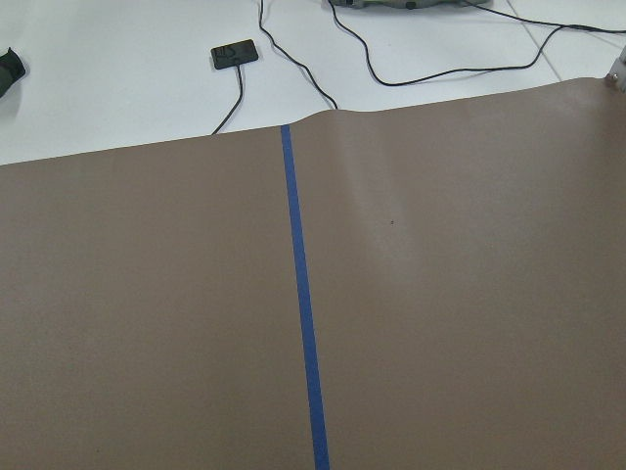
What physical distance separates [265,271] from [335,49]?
497 mm

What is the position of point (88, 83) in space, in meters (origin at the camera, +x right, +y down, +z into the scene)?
(-0.376, -0.257, 0.759)

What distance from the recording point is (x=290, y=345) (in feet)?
1.212

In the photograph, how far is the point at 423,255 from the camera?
0.404 meters

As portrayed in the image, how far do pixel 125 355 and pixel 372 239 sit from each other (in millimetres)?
234

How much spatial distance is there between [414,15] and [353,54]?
0.487ft

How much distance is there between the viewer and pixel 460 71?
701mm

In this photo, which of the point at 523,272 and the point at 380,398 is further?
the point at 523,272

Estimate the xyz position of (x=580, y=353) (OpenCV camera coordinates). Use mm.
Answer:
(204, 89, 346)

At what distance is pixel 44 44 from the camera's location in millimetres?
838

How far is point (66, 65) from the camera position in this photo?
2.609 feet

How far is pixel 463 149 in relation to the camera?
46.8 centimetres

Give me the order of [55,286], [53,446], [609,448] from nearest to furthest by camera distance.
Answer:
[609,448] < [53,446] < [55,286]

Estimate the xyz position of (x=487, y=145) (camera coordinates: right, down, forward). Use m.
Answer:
(0.180, -0.094, 0.468)

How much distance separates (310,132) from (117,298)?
0.845ft

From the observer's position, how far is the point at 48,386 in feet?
1.206

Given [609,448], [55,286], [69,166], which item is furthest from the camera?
[69,166]

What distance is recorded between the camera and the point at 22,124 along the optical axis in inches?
28.20

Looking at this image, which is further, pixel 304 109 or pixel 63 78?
pixel 63 78

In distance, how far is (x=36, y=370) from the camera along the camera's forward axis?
37.6 centimetres

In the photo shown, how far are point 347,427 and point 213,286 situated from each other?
0.165 m

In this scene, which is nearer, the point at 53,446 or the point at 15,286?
the point at 53,446

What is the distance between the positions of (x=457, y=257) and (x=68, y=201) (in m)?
0.393
